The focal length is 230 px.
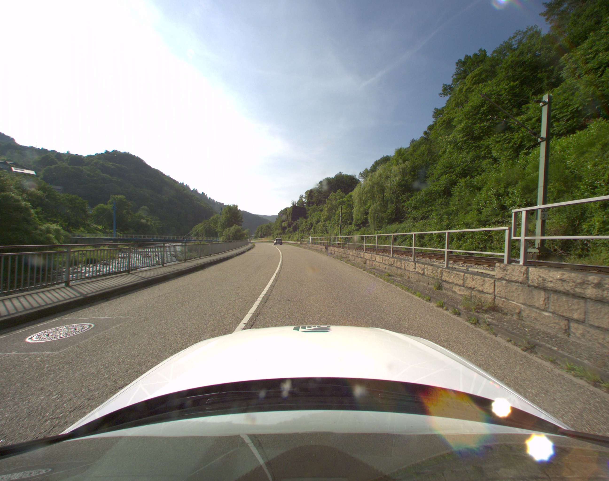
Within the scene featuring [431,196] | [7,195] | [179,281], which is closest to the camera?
[179,281]

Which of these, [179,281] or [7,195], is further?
[7,195]

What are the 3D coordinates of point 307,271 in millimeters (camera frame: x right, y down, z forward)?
(-49, 1528, 10805)

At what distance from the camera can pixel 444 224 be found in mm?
17876

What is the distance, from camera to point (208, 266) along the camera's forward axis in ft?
44.4

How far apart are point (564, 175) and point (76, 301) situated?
21992 millimetres

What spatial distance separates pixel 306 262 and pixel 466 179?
1830cm

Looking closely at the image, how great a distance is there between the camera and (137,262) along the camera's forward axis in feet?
31.8

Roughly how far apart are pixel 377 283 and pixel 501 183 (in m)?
17.1

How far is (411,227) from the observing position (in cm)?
2327

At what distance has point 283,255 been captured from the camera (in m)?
22.0

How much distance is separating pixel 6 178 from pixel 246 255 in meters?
46.3

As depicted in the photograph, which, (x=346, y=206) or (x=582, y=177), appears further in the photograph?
(x=346, y=206)

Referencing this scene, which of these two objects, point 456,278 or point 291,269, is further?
point 291,269

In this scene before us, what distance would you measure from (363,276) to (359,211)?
2999 cm

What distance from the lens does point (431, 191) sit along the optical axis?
24629mm

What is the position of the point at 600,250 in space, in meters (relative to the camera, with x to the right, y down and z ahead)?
(10.85, 0.41, 8.48)

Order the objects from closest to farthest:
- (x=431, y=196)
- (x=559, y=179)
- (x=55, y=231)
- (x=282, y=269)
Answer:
(x=282, y=269)
(x=559, y=179)
(x=431, y=196)
(x=55, y=231)

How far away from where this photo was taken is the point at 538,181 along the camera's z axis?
47.7 ft

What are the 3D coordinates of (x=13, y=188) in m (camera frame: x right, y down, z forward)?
(-47.28, -7.99, 36.54)

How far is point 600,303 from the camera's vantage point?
2887mm

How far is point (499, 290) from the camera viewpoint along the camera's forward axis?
14.4 feet

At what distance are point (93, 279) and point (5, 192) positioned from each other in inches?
1949
